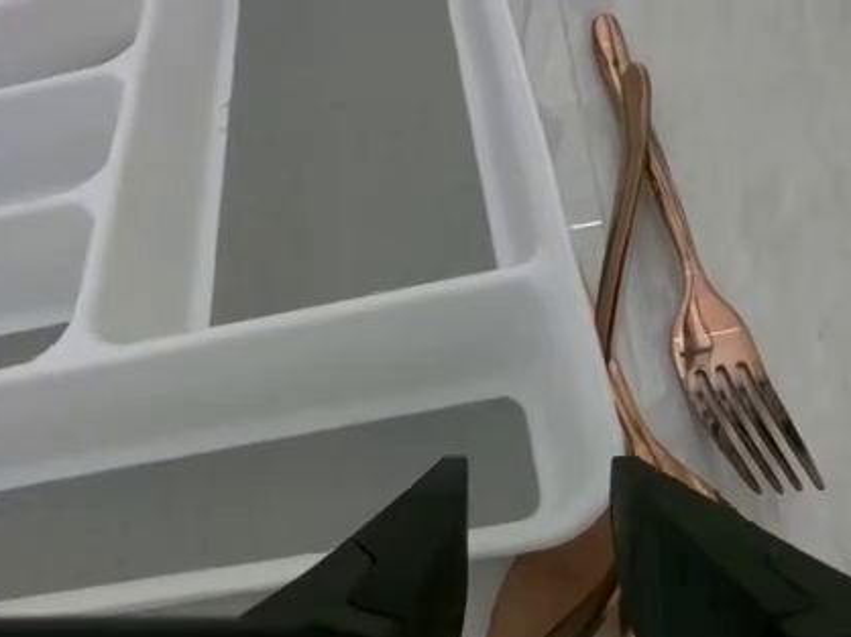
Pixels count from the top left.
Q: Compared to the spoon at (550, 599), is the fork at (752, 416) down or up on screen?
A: up
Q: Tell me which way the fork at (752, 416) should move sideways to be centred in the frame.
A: left
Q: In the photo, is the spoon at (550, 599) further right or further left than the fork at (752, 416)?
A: left
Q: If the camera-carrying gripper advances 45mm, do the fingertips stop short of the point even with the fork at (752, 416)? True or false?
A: True
